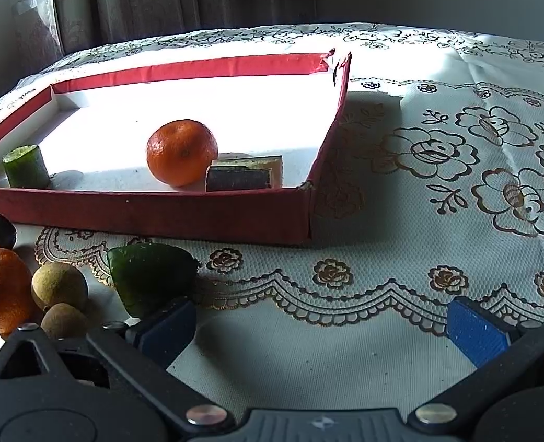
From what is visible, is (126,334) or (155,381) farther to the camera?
(126,334)

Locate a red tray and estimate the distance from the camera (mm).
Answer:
[127,209], 192 mm

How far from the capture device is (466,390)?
6.0 centimetres

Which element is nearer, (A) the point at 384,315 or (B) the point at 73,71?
(A) the point at 384,315

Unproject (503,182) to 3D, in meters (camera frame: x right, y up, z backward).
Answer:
(0.140, 0.023, -0.208)

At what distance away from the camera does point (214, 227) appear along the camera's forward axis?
190mm

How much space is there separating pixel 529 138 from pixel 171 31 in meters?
0.821

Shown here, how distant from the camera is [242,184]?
0.601ft

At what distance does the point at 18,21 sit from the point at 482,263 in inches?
37.38

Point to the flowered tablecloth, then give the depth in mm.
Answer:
[509, 183], 207 mm

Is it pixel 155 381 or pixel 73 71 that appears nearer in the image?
pixel 155 381

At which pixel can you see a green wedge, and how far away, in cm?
(151, 277), 15.8 cm

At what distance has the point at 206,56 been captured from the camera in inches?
18.04

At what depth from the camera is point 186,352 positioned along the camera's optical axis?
153 millimetres

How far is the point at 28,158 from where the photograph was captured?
0.248 m

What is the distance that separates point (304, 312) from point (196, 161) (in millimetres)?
114

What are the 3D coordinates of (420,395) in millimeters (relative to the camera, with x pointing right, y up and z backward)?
(52, -64, -125)

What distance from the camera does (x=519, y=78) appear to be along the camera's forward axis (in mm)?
335

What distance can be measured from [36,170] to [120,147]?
71 mm

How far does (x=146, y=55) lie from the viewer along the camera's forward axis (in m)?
0.499
